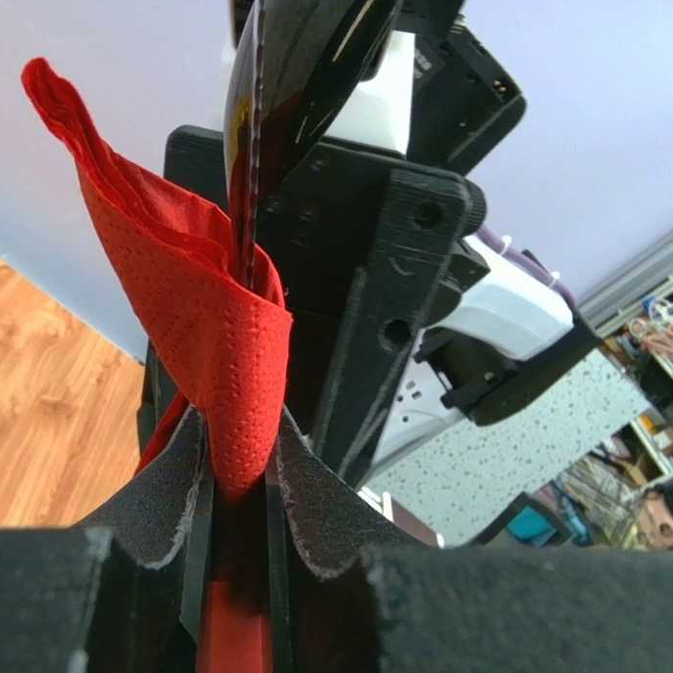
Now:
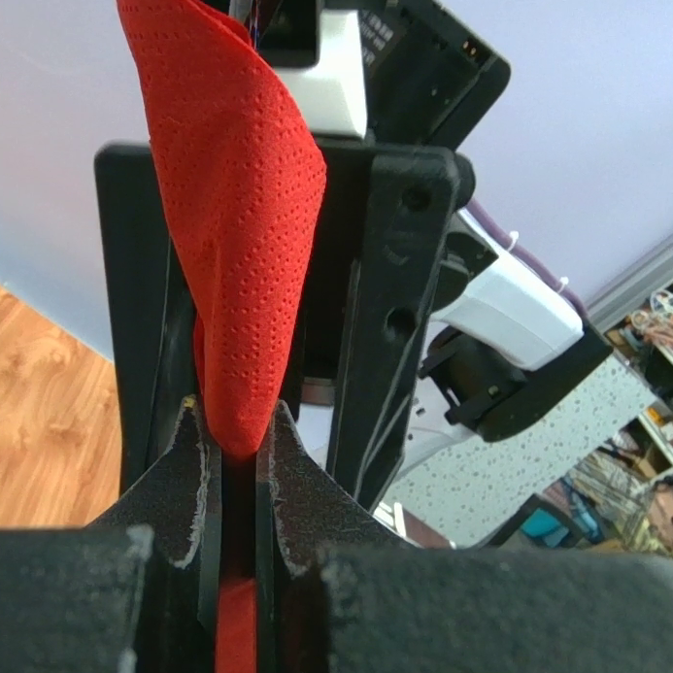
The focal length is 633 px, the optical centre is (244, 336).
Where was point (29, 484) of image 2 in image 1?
[18, 451]
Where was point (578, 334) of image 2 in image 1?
[568, 326]
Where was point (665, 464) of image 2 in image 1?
[656, 472]
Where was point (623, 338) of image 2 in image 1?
[620, 345]
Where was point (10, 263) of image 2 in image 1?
[8, 235]
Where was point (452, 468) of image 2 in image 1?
[443, 466]
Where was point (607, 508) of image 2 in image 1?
[596, 513]
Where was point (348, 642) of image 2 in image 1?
on the gripper
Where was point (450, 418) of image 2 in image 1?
[445, 401]
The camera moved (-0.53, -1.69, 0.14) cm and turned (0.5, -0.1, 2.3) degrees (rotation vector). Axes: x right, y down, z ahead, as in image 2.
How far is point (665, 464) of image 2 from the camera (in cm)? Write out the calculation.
In image 1: (656, 472)
Lens distortion: small
Corrected for the turn = (656, 472) rotated by (-0.5, 0.1, -2.3) degrees = (664, 461)
Shift in y = 461 - 464 = -3 px, too small to triangulate
Depth ~ 397.0 cm
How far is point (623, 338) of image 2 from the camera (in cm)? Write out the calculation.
In image 1: (620, 345)
Lens distortion: small
Corrected for the turn = (620, 345) rotated by (-0.5, 0.1, -2.3) degrees = (622, 335)
Shift in y = 335 - 338 = -3 px, too small to triangulate
Depth ~ 444.2 cm
